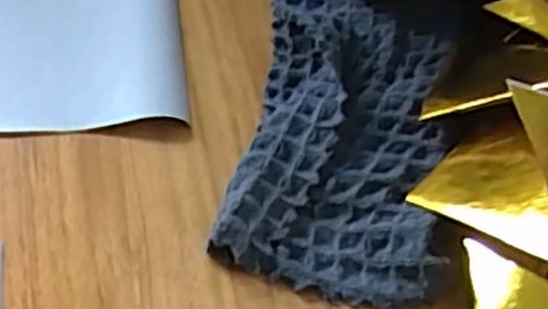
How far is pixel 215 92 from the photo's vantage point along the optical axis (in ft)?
1.280

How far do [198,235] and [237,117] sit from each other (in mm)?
71

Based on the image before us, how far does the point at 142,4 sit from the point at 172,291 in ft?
0.586

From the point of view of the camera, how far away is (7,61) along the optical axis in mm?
392

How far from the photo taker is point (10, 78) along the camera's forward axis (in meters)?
0.382

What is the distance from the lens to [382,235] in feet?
1.086

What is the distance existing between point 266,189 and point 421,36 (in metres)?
0.132

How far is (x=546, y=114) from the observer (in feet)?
1.008

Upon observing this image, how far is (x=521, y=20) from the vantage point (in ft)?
1.213

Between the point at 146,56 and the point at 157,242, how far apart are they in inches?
4.32

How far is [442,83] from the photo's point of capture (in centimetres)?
37.7

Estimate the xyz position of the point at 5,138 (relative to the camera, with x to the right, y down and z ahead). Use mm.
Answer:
(-125, -7, 352)

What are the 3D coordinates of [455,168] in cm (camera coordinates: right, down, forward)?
(7.6, 0.6, 34.8)

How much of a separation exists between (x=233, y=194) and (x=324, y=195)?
0.040m

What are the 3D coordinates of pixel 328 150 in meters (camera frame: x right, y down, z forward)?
(0.023, -0.002, 0.352)

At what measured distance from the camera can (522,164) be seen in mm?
331

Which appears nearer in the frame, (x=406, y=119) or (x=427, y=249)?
(x=427, y=249)

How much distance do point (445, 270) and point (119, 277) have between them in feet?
0.424

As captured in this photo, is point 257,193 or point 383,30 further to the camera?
point 383,30

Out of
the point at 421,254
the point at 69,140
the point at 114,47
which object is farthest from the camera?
the point at 114,47

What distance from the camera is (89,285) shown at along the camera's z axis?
1.018 feet

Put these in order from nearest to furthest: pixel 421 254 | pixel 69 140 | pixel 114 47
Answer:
pixel 421 254
pixel 69 140
pixel 114 47

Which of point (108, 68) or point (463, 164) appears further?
point (108, 68)
